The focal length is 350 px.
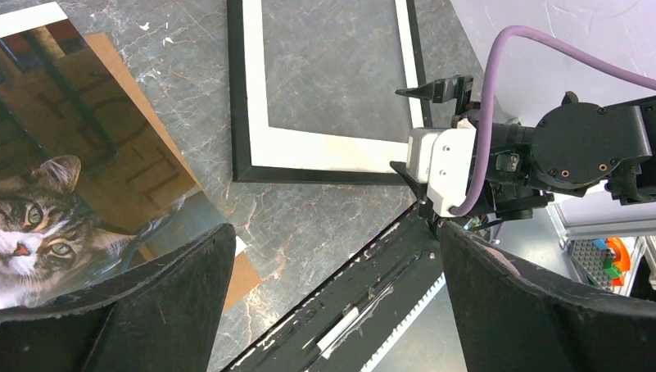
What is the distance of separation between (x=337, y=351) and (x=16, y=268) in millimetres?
325

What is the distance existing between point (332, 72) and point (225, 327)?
0.359 metres

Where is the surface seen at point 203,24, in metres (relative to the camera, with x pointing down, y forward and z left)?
(-0.189, 0.418, 0.146)

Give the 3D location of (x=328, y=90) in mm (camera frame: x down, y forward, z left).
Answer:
(-135, 499, 0)

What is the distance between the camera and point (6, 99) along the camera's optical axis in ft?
1.011

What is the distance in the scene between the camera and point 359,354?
44.4cm

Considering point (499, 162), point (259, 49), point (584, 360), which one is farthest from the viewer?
point (259, 49)

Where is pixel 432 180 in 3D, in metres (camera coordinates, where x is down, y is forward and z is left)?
(-0.004, 0.273, -0.082)

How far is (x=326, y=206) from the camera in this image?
1.517ft

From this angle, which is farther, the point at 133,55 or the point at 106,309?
the point at 133,55

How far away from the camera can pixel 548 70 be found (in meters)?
0.688

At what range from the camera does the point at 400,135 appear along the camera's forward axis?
0.561 meters

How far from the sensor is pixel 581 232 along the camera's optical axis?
0.753m

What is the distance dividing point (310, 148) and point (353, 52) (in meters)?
0.183

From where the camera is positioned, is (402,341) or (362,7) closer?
(402,341)

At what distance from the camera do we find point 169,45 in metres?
0.392

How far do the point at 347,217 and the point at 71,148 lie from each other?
0.310 metres

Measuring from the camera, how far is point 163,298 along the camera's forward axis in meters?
0.089

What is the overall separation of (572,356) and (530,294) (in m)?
0.015

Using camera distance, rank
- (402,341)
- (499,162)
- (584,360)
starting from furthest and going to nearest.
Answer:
(402,341)
(499,162)
(584,360)

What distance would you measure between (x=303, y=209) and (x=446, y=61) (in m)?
0.439

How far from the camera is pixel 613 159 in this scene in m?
0.224

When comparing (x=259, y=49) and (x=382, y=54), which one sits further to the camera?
(x=382, y=54)
